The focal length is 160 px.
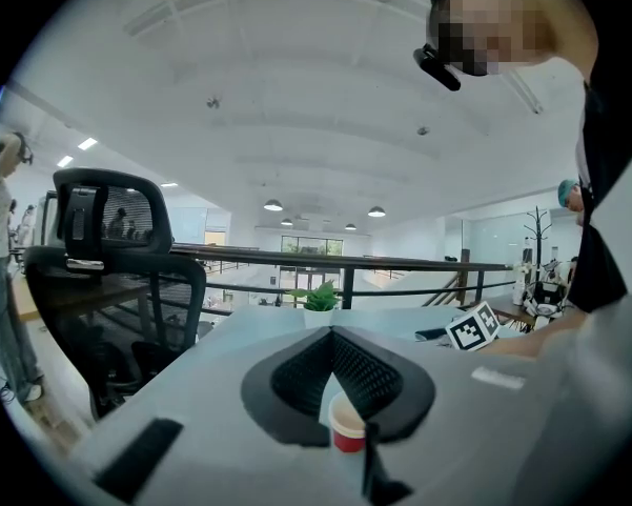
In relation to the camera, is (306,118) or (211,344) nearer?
(211,344)

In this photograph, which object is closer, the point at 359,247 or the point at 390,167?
the point at 390,167

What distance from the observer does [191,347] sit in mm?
351

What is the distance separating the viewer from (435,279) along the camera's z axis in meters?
2.468

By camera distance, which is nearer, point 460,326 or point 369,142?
point 460,326

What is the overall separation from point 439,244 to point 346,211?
3441mm

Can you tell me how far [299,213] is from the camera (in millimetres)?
6034

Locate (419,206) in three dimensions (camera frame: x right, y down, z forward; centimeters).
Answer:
(310.6, -140.9, 415.7)

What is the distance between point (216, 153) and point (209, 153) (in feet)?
0.678

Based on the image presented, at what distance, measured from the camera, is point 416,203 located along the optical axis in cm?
423.5

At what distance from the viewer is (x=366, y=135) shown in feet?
9.044

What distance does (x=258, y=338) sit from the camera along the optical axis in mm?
470

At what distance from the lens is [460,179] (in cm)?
274.0

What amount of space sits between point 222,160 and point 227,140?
0.503 metres

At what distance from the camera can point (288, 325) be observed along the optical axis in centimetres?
58.3

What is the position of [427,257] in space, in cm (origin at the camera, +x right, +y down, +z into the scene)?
(307.5, 12.4, 381.4)

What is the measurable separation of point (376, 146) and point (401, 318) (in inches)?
145.64

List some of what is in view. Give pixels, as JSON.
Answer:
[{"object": "red cup", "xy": [348, 425]}]
